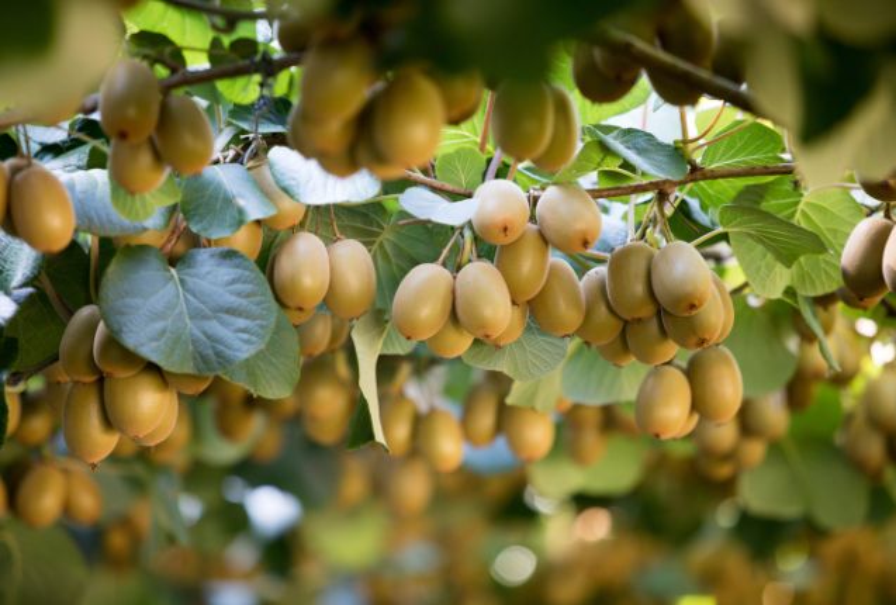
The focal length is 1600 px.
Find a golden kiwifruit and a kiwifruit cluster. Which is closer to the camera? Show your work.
Golden kiwifruit: pixel (407, 118), depth ≈ 101.0 cm
Kiwifruit cluster: pixel (151, 128), depth ≈ 115.8 cm
Depths: 101.0 < 115.8
Closer: golden kiwifruit
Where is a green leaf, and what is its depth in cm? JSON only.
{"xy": [187, 307], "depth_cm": 134.6}
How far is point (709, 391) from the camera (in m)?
1.489
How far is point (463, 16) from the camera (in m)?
0.850
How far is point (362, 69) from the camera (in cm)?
99.7
